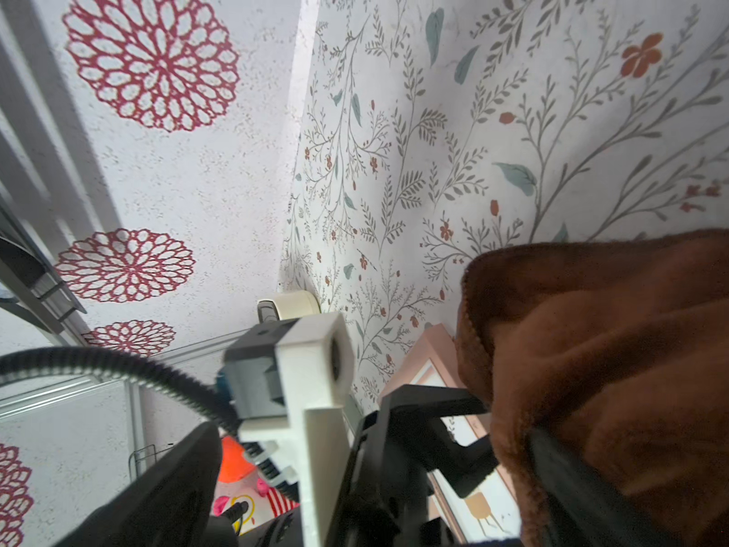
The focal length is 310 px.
Comparing how far the spot at pixel (171,468) and the spot at pixel (138,243) are from the camera, the farther is the spot at pixel (138,243).
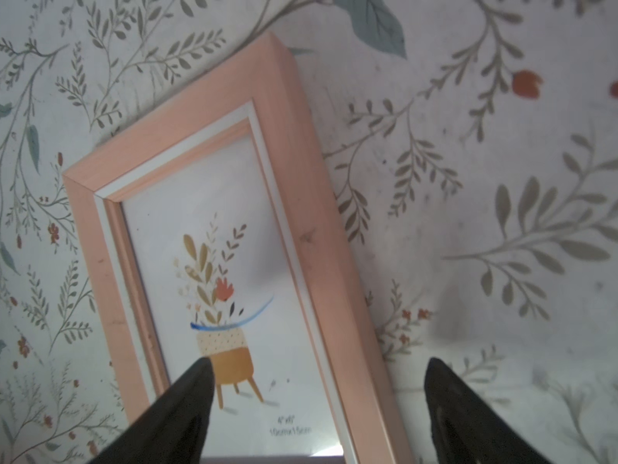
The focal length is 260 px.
Comparing how far the spot at pixel (27,142) and the spot at pixel (206,91) are from the camera, the farther is the spot at pixel (27,142).
